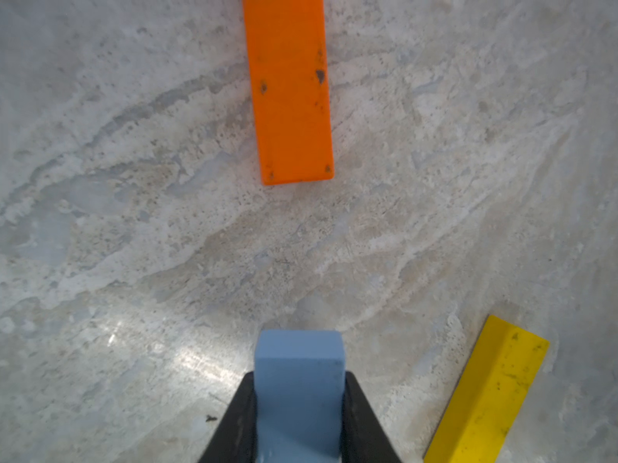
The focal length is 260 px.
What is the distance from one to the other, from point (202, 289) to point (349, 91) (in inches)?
4.09

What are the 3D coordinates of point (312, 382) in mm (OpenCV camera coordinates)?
(1, 44, 81)

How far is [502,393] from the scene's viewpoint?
0.457 feet

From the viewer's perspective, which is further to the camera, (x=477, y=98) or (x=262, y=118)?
(x=477, y=98)

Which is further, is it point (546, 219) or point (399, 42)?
point (546, 219)

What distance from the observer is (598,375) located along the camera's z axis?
17.8 cm

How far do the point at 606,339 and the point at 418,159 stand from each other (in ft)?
0.583

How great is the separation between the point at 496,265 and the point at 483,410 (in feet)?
0.236

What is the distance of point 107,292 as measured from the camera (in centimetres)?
10.3

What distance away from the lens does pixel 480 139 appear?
0.440 ft

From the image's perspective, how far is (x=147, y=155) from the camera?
0.100 m

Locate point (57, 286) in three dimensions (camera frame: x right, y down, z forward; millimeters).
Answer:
(-100, 20, 99)

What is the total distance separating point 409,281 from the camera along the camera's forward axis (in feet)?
0.443

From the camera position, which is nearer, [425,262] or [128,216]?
[128,216]

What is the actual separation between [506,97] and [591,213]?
88mm

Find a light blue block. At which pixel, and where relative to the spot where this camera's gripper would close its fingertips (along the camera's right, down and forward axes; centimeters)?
(299, 385), offset (0.0, -0.7, -1.4)

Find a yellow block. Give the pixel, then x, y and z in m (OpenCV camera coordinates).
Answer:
[490, 394], at (0.094, 0.080, 0.138)

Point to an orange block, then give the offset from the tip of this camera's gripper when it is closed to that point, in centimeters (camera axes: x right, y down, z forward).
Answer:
(291, 92), offset (-0.3, -10.0, 0.2)

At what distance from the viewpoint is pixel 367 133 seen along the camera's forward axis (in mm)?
120

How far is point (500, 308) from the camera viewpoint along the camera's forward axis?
151mm
